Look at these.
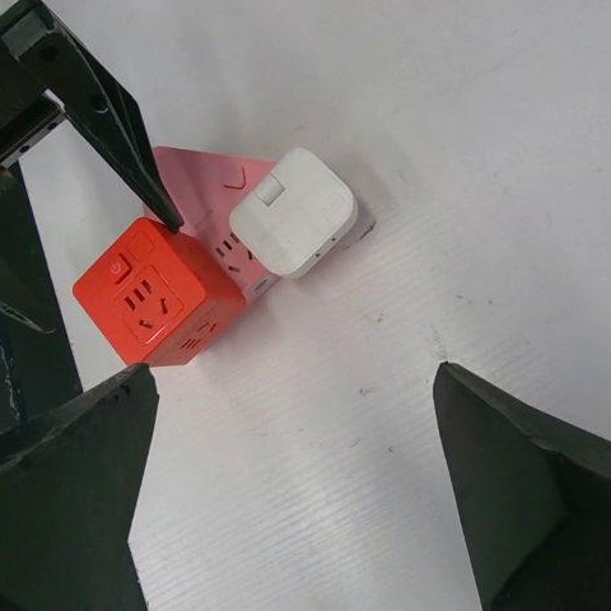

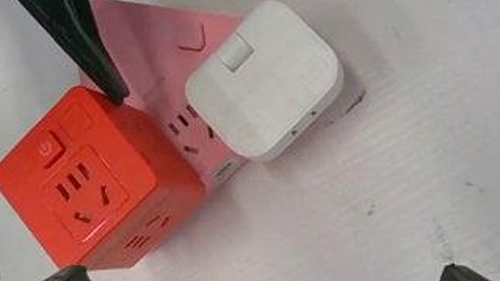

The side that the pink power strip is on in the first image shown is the left.
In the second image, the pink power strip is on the left.
